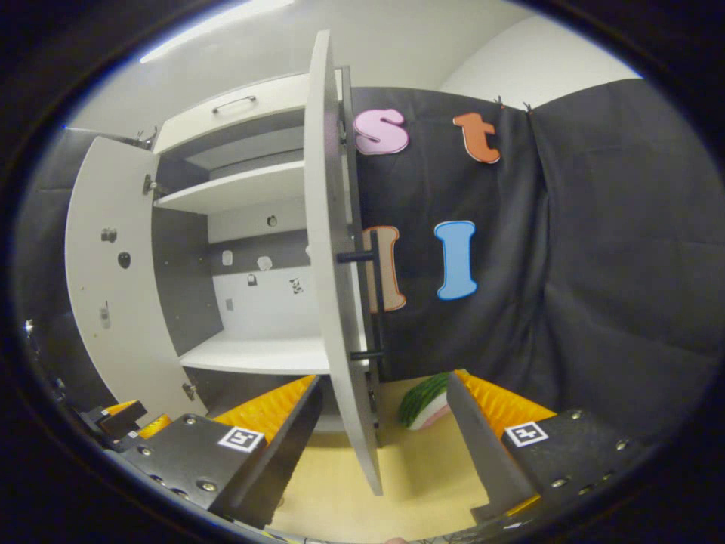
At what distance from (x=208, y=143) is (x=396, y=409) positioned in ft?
3.370

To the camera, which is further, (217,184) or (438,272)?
(438,272)

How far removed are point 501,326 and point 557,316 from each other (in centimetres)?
23.4

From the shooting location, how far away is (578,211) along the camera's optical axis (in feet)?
1.756

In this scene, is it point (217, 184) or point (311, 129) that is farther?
point (217, 184)

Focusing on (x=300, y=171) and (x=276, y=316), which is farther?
(x=276, y=316)

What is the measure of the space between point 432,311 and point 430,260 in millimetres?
193

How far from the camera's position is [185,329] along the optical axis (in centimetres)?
49.3

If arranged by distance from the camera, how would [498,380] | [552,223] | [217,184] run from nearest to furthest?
[217,184] → [552,223] → [498,380]

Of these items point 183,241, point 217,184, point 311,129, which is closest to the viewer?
point 311,129

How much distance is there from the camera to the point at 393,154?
68.1 centimetres

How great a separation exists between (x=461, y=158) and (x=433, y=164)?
107 mm

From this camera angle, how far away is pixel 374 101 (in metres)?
0.650

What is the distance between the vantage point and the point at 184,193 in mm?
409

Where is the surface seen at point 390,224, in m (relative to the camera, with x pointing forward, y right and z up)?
(0.718, 0.083, 0.166)

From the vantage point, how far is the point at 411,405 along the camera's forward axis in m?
0.604

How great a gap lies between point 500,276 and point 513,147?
1.803ft

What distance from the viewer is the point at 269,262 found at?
26.53 inches

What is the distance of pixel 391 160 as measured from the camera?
68.5 cm

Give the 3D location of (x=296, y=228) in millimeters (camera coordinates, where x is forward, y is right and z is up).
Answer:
(666, -191, 141)

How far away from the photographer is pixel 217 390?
552 millimetres

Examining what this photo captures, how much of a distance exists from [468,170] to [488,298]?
1.629 ft

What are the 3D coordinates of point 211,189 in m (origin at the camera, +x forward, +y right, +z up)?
(0.436, -0.342, 0.211)
